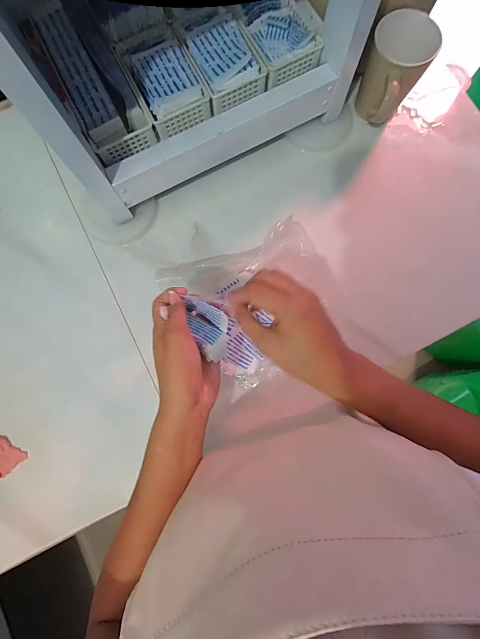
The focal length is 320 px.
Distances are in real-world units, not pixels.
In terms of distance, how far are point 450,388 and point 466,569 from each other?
960 millimetres

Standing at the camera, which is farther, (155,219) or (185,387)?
(155,219)

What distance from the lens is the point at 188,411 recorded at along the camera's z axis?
0.938ft

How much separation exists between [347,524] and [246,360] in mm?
241

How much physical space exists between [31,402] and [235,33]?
0.535 m

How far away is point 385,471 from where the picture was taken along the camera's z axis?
0.212m

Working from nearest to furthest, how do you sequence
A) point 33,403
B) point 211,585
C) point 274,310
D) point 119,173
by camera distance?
point 211,585 < point 274,310 < point 119,173 < point 33,403

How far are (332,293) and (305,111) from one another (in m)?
0.242

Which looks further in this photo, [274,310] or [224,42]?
[224,42]

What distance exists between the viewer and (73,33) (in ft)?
1.305

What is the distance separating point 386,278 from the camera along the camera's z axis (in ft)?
1.481

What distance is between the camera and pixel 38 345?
434mm

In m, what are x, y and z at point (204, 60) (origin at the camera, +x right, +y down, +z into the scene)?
(-0.043, -0.314, 0.382)

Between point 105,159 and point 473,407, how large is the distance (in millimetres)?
1102

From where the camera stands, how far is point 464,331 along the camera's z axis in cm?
99.6

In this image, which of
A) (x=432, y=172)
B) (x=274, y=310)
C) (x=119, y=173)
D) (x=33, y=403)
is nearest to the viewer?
(x=274, y=310)

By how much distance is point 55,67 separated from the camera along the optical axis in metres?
0.389

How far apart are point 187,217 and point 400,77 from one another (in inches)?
12.52

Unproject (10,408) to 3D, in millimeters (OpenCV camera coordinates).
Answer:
(-301, 117, 416)

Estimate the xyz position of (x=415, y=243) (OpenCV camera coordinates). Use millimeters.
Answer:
(254, -111, 459)

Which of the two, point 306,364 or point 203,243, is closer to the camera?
point 306,364

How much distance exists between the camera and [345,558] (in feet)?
0.531

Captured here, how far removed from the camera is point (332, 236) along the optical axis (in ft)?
1.465
